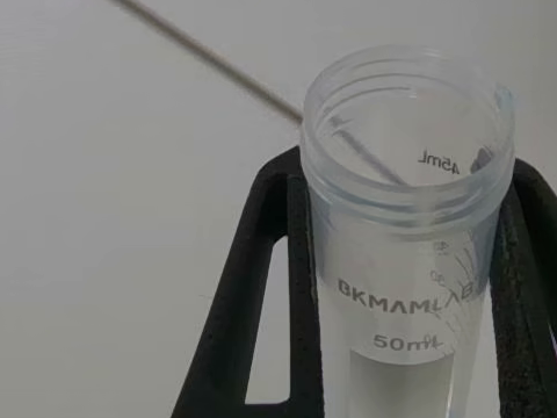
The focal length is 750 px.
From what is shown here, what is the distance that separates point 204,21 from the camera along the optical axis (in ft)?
0.944

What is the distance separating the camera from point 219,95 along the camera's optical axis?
0.306 m

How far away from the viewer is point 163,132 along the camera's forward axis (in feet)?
1.030

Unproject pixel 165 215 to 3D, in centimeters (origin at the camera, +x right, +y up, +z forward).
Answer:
(-4.9, -0.3, 33.7)

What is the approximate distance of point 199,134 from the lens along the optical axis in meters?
0.315

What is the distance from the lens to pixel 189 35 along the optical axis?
29.0cm

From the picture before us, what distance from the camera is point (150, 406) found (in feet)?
1.330

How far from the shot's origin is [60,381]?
390mm

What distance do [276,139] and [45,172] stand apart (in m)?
0.097

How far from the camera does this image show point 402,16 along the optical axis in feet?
0.958

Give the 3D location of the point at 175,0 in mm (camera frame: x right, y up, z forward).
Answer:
(-38, 78, 283)

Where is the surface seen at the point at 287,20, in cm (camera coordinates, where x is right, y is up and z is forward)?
(0.4, 7.3, 29.0)

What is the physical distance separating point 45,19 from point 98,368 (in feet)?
0.598

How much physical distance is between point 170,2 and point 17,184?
10.4 cm

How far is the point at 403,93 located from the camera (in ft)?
0.406

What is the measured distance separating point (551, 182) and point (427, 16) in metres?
0.103
